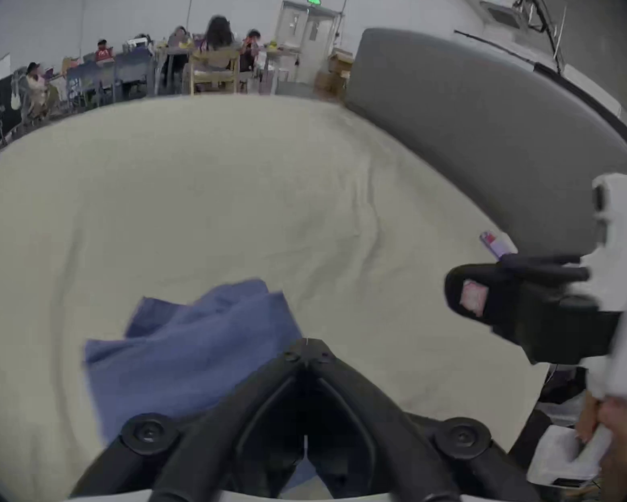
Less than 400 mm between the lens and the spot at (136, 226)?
Yes
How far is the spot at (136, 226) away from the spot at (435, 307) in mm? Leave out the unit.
476
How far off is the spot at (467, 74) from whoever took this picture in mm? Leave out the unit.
509
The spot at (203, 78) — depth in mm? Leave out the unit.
1896
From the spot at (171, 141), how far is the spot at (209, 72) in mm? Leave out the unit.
2401
